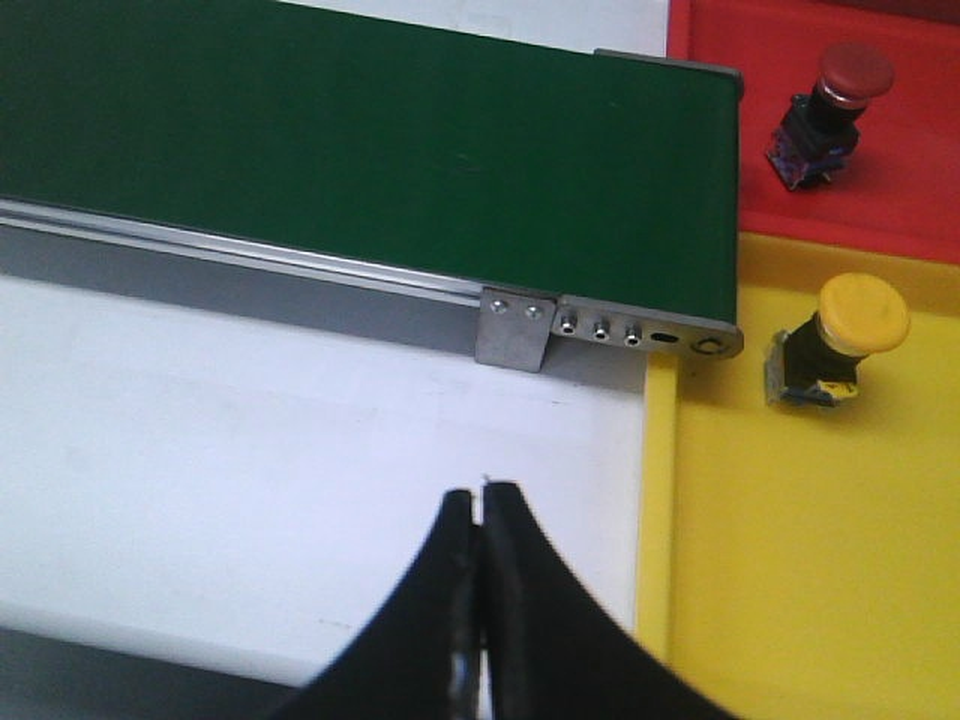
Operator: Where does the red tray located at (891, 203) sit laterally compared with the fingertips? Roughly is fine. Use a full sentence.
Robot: Laterally, the red tray located at (891, 203) lies away from the gripper tips by 24 cm right.
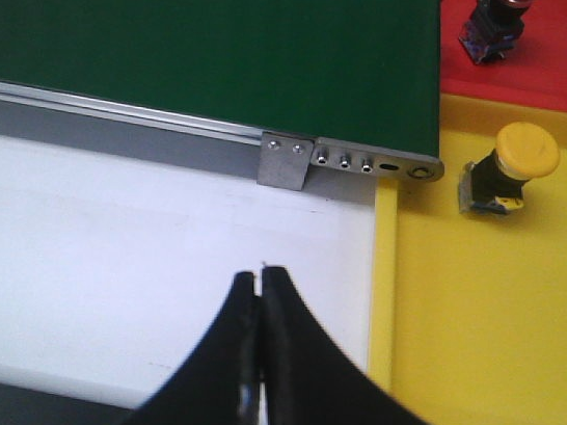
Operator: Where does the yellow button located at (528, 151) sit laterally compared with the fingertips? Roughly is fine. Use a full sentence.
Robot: Laterally, the yellow button located at (528, 151) lies away from the gripper tips by 16 cm right.
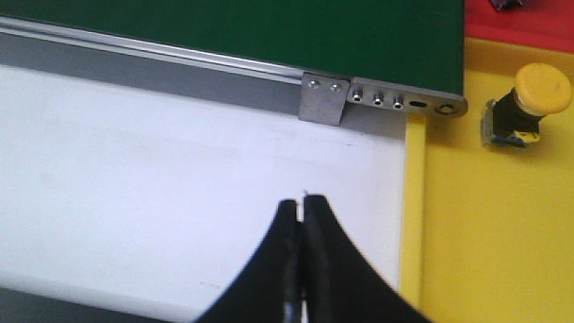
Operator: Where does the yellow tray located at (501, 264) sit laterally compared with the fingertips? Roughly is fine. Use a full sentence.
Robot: Laterally, the yellow tray located at (501, 264) lies away from the gripper tips by 14 cm right.
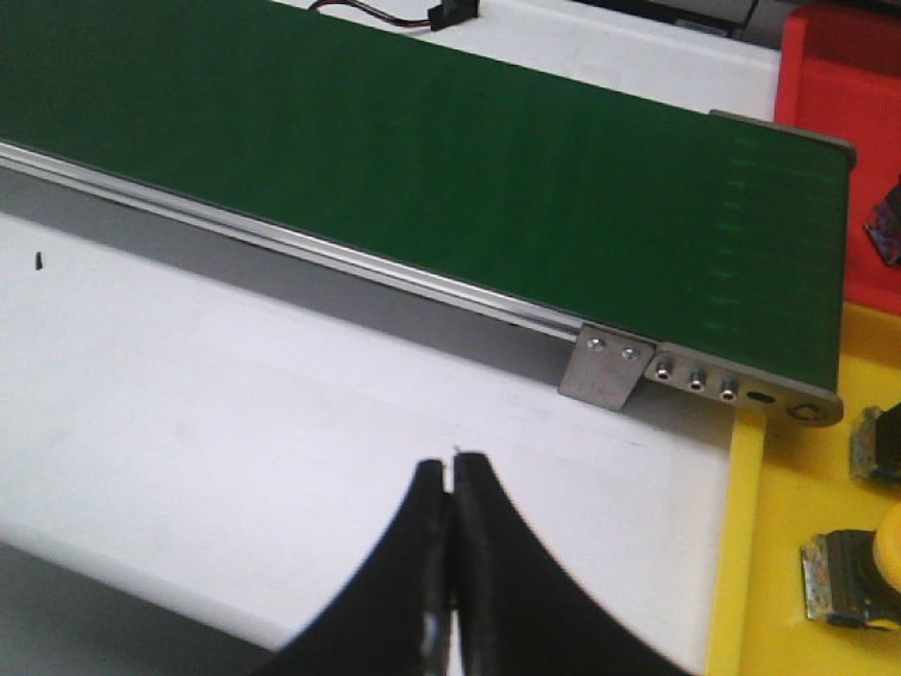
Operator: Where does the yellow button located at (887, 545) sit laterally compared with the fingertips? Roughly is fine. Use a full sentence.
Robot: Laterally, the yellow button located at (887, 545) lies away from the gripper tips by 16 cm right.
